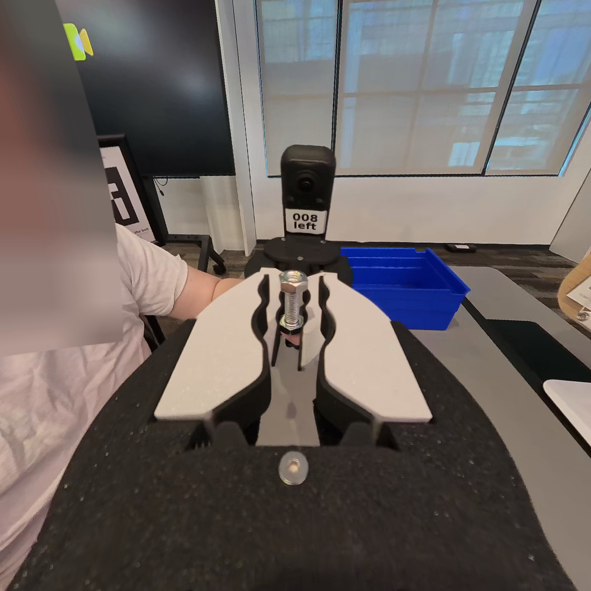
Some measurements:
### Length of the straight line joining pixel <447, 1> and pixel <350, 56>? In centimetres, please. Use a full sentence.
Pixel <350, 56> lies at a distance from pixel <447, 1> of about 81.1 cm.

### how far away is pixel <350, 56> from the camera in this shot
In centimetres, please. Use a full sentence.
Pixel <350, 56> lies at roughly 223.7 cm from the camera.

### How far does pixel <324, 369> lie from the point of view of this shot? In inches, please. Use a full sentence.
The camera sees pixel <324, 369> at a depth of 2.9 in.

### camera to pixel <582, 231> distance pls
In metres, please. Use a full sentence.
The range from the camera to pixel <582, 231> is 2.436 m.

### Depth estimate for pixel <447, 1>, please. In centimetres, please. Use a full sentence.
Pixel <447, 1> lies at roughly 201.8 cm from the camera.

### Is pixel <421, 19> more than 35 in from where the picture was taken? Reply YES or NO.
YES.

